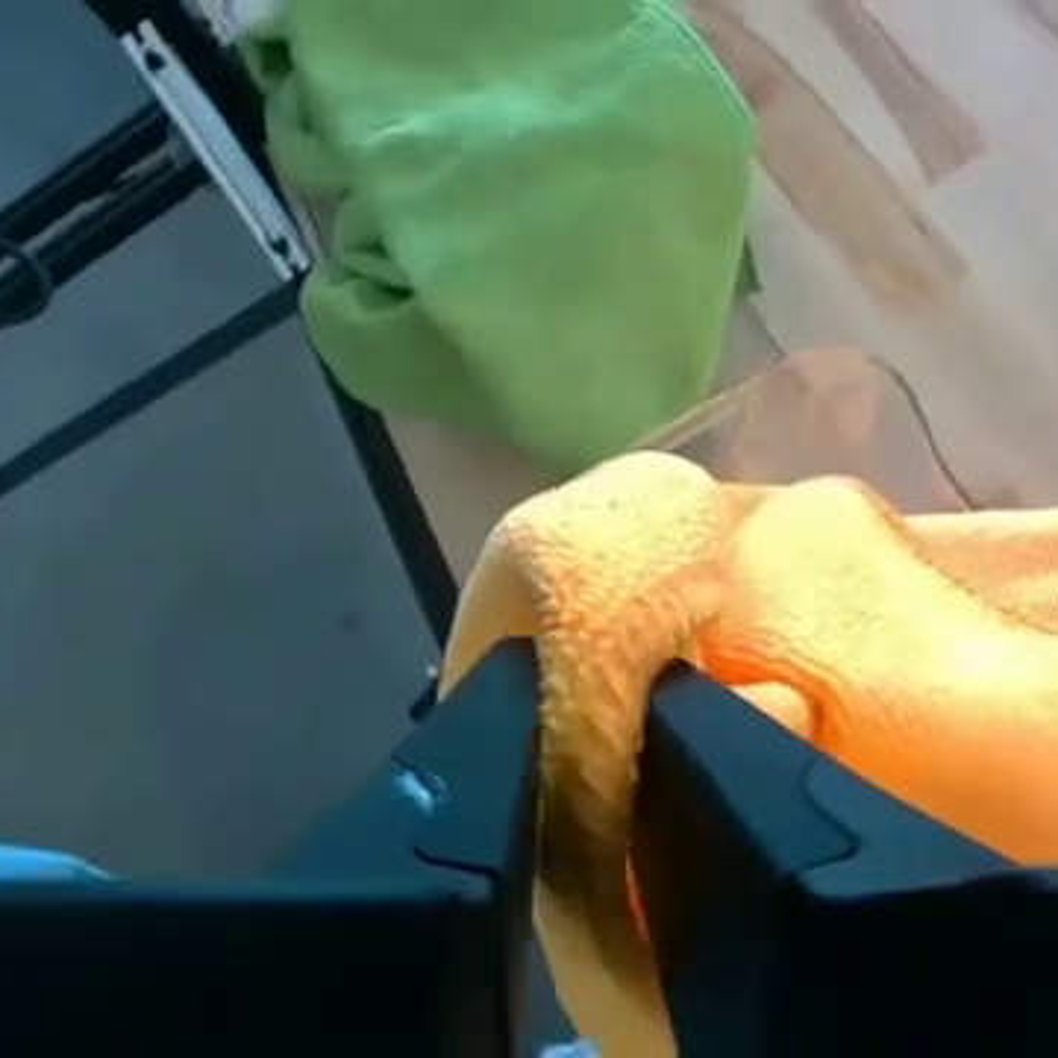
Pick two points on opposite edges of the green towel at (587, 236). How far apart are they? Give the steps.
Physical span ≈ 17.8 cm
Edge pixels: (327, 236), (745, 236)
Span in pixels = 745 - 327 = 418 px
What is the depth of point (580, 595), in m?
0.10
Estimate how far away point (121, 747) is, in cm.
164.4
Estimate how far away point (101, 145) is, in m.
0.63
